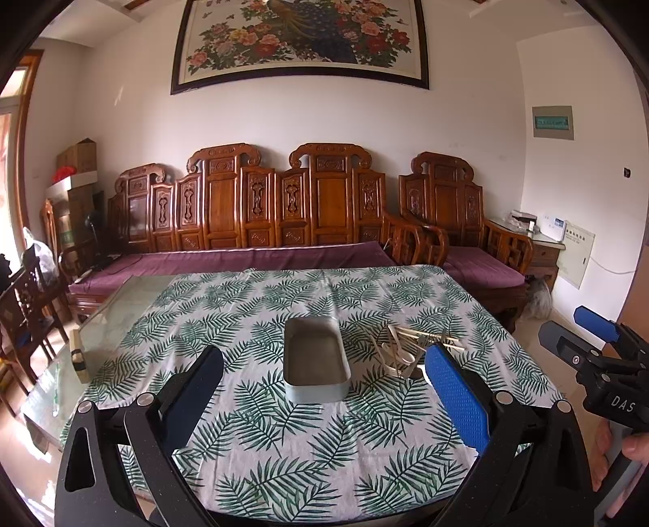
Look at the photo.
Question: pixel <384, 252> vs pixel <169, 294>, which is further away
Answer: Pixel <384, 252>.

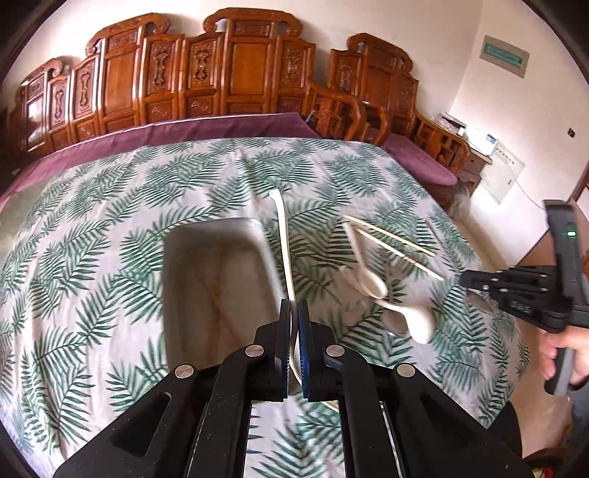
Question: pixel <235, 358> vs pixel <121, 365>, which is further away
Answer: Pixel <121, 365>.

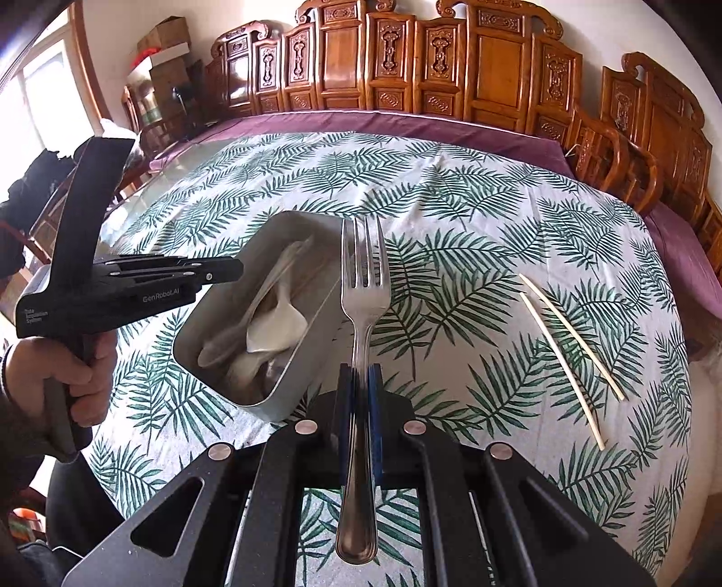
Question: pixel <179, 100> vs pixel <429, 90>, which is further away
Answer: Pixel <179, 100>.

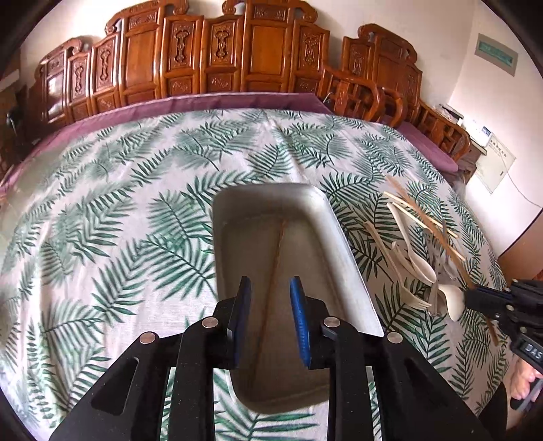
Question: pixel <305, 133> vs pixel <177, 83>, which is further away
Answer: Pixel <177, 83>.

